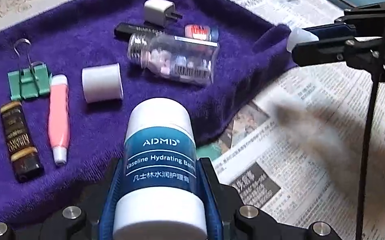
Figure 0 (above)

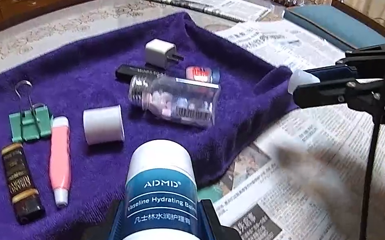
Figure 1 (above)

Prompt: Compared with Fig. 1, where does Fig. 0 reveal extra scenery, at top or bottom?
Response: bottom

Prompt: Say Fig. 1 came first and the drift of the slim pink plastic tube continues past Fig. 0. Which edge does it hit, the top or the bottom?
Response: the top

